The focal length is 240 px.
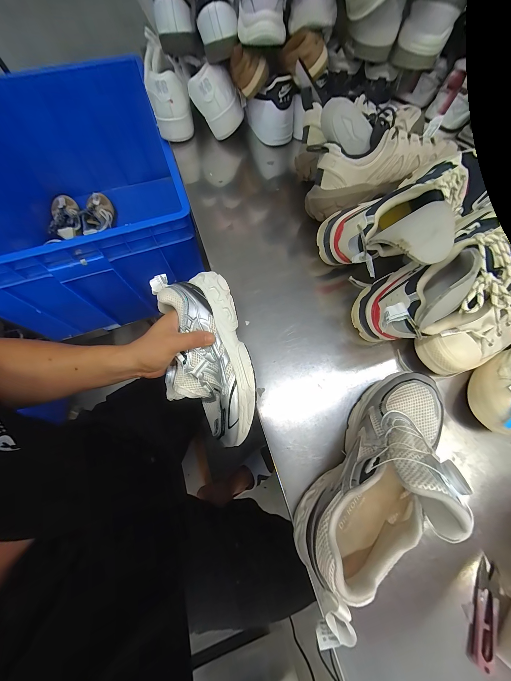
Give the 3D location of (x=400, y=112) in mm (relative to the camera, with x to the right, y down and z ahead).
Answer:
(309, -484, 499)

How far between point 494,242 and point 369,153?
242mm

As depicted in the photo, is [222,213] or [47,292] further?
[222,213]

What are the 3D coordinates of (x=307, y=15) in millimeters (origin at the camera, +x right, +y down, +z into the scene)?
(99, -620, 449)

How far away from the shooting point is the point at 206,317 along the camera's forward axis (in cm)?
34.4

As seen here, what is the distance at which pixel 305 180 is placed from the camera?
517mm

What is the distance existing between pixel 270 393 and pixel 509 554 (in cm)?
36.6

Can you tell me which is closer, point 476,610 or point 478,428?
point 476,610

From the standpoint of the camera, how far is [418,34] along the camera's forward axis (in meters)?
0.459

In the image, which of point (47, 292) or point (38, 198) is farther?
point (38, 198)

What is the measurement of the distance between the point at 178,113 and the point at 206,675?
1.546 m

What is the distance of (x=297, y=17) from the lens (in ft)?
1.476

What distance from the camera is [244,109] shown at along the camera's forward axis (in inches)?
22.70

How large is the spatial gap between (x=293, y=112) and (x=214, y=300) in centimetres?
53.9

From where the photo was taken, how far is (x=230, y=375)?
0.327 meters

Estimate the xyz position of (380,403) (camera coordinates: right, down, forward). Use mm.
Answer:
(161, 80, 302)

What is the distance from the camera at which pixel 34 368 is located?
0.317 meters

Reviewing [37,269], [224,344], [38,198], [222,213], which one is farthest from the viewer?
[38,198]

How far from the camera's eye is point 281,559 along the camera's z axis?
0.470 m

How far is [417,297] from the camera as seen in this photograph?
0.951 feet

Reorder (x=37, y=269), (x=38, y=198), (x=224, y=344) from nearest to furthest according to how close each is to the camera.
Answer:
(x=224, y=344) → (x=37, y=269) → (x=38, y=198)

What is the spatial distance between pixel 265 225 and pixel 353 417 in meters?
0.706

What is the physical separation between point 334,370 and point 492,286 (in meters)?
0.209
